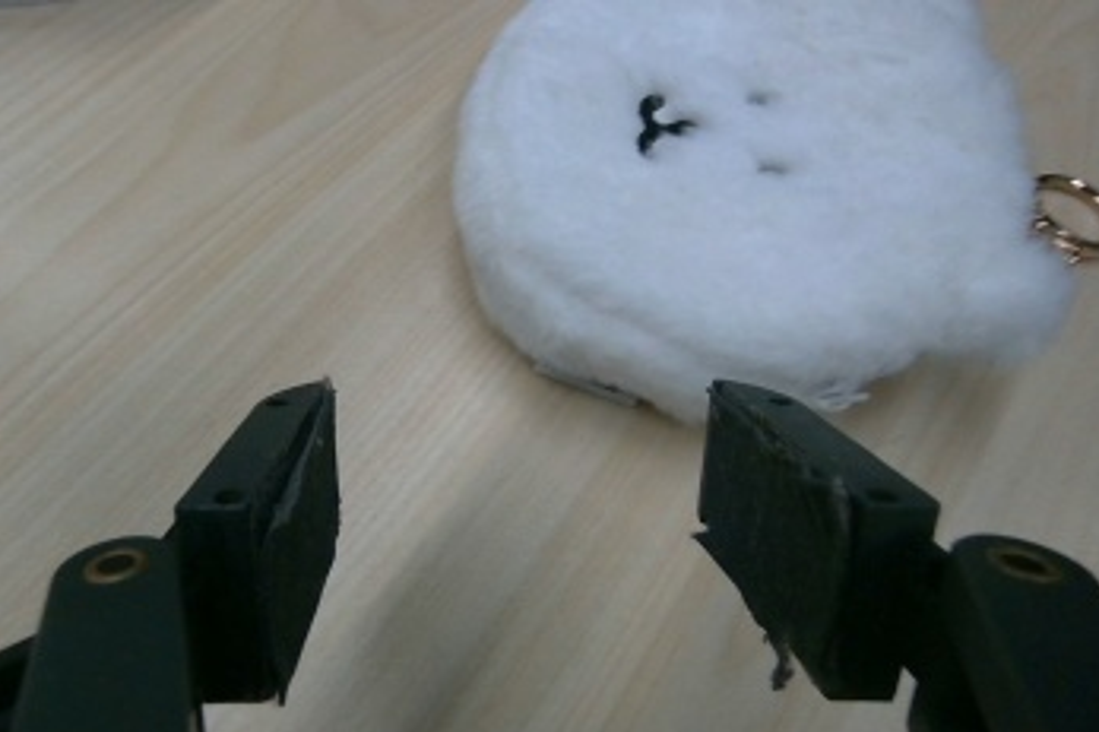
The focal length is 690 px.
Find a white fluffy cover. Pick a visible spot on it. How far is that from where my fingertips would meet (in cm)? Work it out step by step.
Where the fingertips would meet: pixel (528, 419), depth ~ 11.2 cm
White fluffy cover: pixel (783, 255), depth ~ 14.0 cm
Forward = object depth - fingertip depth = 14.0 - 11.2 = 2.8 cm
Right of the fingertips ~ 5.5 cm
Down from the fingertips ~ -3.2 cm
Distance = sqrt(forward**2 + right**2 + down**2) = sqrt(2.8**2 + 5.5**2 + (-3.2)**2) = 7.0 cm
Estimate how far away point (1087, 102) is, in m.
0.220
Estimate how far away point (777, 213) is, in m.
0.145
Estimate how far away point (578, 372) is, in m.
0.152
